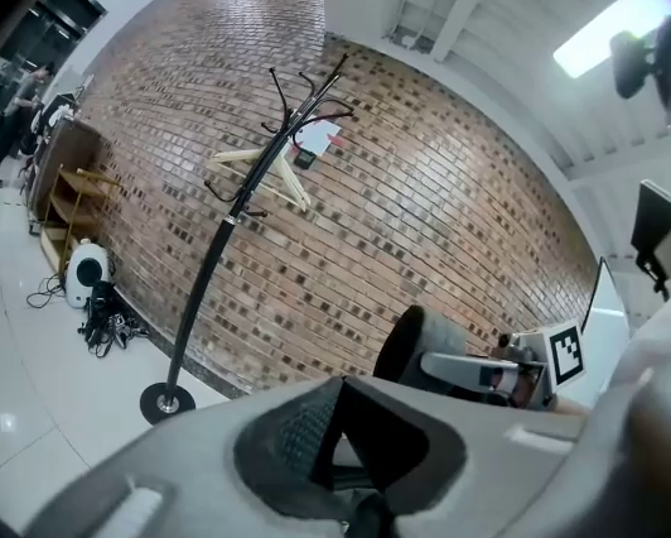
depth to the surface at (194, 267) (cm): 94.4
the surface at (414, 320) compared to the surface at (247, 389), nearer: surface at (414, 320)
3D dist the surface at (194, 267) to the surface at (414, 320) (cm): 115.1
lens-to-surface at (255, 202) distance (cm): 94.0
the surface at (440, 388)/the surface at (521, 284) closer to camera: surface at (440, 388)
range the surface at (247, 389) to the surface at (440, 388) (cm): 117.3
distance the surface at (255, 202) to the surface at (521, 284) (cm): 171.9
